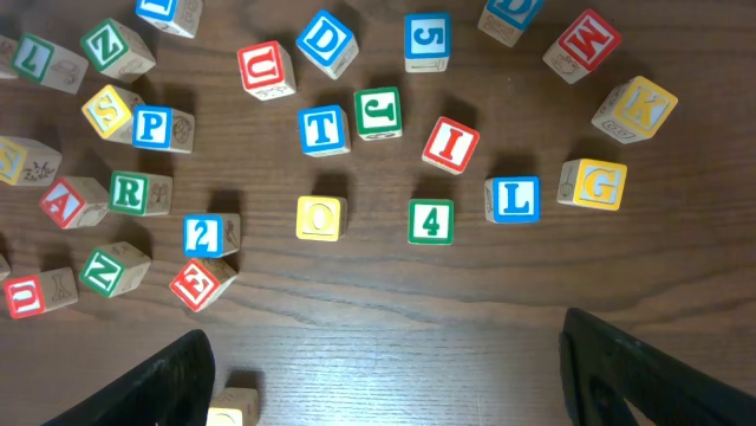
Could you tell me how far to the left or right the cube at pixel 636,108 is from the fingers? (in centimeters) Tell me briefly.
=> About 16.8cm to the right, I think.
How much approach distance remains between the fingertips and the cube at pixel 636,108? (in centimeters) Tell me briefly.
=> 18.0cm along the approach axis.
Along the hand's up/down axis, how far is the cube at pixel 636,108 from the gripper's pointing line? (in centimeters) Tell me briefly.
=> 3.0cm up.
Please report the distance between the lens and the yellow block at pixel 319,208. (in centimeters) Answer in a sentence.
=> That's 26.9cm.
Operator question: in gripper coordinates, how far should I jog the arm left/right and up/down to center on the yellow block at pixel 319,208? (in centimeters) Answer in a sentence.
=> It's 3.9cm to the left and 3.9cm down in the gripper's frame.
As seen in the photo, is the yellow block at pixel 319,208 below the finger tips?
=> No.
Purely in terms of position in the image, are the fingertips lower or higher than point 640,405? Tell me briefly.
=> The fingertips are higher in the image.
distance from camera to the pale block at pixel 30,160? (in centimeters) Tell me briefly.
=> Depth: 29.3cm.
